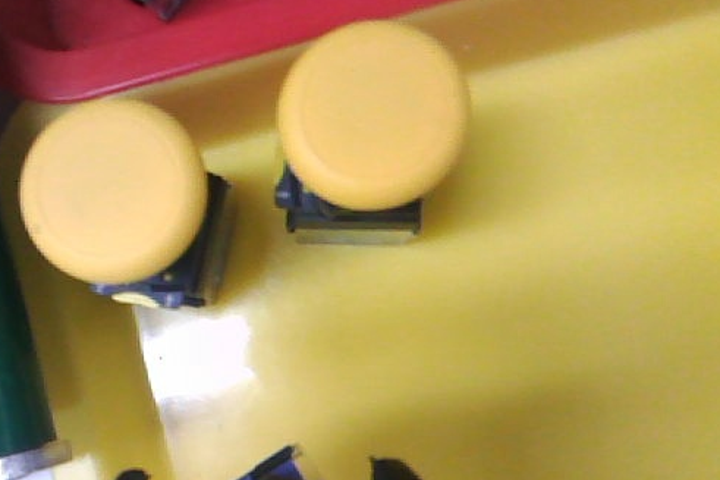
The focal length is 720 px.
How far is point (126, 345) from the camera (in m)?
0.216
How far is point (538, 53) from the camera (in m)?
0.216
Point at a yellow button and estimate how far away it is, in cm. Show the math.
Location: (374, 99)
Endpoints: (279, 115), (467, 115)
Span in pixels = 467 - 279 = 188 px
Actual span ≈ 3.7 cm
Depth = focal length × actual span / span in pixels = 720 × 3.7 / 188 = 14.2 cm
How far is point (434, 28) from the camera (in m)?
0.197
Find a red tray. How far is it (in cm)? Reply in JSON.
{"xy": [49, 44], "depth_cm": 21.5}
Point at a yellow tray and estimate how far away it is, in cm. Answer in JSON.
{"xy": [531, 353], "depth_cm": 21.3}
